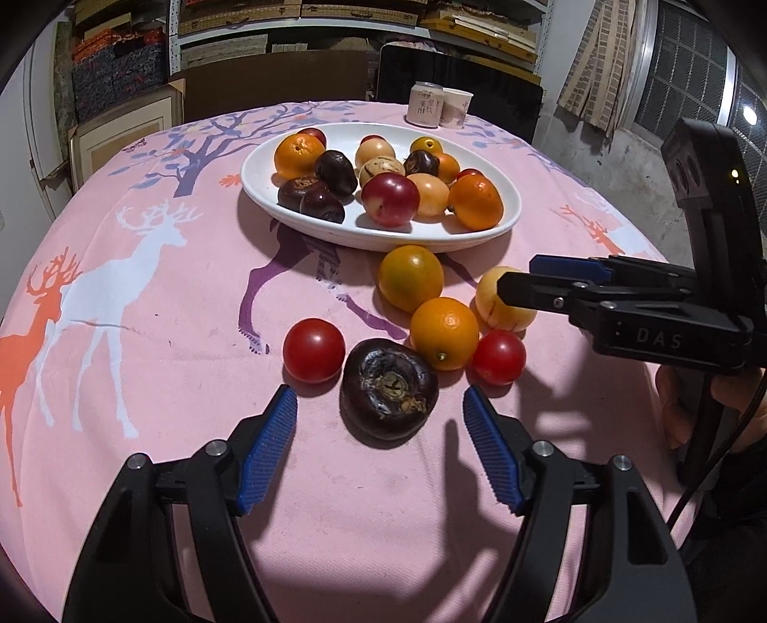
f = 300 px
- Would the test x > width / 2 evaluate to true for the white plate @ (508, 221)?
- yes
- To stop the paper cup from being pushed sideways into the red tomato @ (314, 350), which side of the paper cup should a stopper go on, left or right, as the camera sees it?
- left
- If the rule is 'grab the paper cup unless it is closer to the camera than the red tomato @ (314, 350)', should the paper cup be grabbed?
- yes
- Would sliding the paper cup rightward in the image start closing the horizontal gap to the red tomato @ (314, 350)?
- no
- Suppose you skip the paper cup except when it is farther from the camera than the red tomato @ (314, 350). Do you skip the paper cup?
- no
